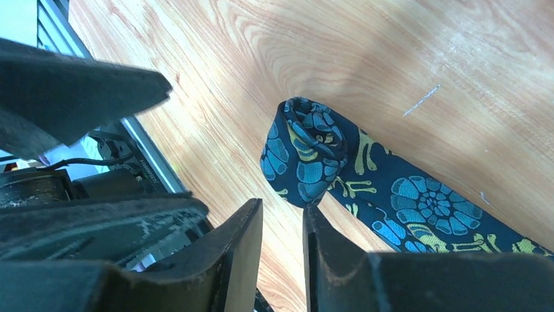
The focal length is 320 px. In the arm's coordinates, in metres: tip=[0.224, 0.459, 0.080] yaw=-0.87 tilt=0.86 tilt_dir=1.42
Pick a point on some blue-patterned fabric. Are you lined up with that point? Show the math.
Blue-patterned fabric: at (321, 155)
Going straight down, the gripper lands at: (314, 190)
Offset right in the picture: about 0.005 m
Offset up in the picture: about 0.020 m
Picture right, in the arm's axes = (cos(yaw), sin(yaw)) = (cos(-0.87), sin(-0.87)) = (0.645, -0.764)
Picture up, in the arm's axes = (-sin(yaw), cos(yaw)) = (0.764, 0.645)
Move = offset right * picture right + offset up * picture up = 0.005 * (0.645, -0.764) + 0.020 * (0.764, 0.645) = (0.019, 0.009) m
Target = tip + move = (0.224, 0.459) + (0.019, 0.009) = (0.243, 0.468) m
Distance to move = sqrt(0.019^2 + 0.009^2) = 0.021 m
Lined up (within 0.02 m)? 0.021 >= 0.02, so no
